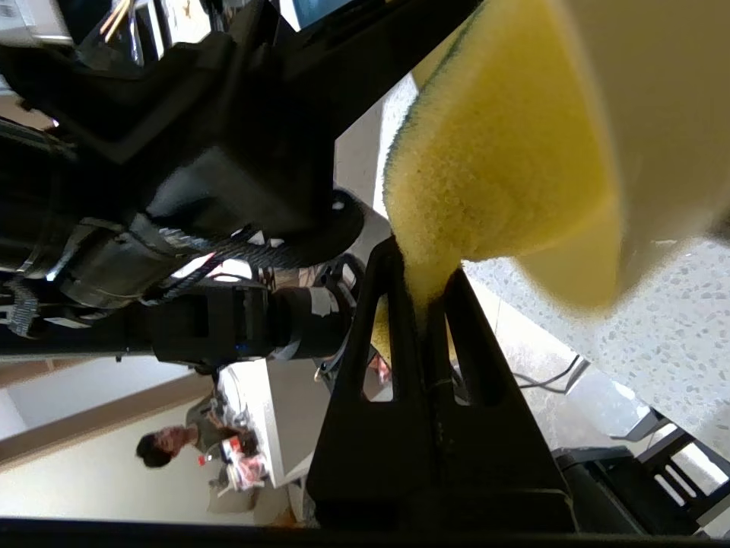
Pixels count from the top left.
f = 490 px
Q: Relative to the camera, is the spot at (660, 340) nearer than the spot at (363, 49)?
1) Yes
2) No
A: 2
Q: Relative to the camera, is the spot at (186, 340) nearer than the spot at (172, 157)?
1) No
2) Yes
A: 1
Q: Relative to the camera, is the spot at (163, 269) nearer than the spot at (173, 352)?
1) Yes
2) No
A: 1
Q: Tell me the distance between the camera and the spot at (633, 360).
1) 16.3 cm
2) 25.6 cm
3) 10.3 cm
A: 2
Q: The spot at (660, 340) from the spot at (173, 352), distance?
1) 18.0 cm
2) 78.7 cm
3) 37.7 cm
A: 3
